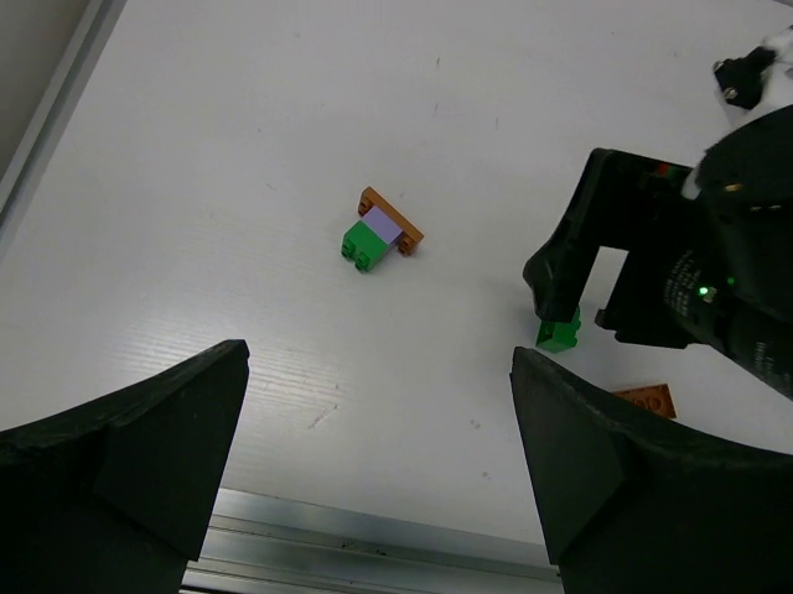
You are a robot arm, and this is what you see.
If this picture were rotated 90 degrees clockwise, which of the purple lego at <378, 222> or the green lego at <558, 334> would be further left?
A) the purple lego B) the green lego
B
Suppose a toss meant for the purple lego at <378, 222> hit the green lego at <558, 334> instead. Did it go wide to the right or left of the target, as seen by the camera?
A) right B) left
A
